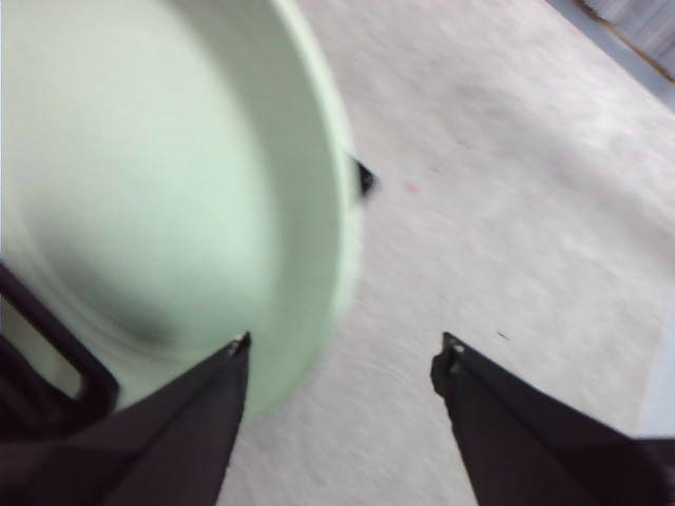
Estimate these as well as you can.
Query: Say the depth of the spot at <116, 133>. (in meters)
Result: about 0.191 m
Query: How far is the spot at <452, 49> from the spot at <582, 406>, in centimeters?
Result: about 37.7 cm
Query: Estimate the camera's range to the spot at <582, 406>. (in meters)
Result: about 0.347 m
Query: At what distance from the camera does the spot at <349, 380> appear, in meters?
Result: about 0.287 m
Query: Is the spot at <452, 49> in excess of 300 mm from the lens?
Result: yes
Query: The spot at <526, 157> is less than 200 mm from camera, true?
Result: no
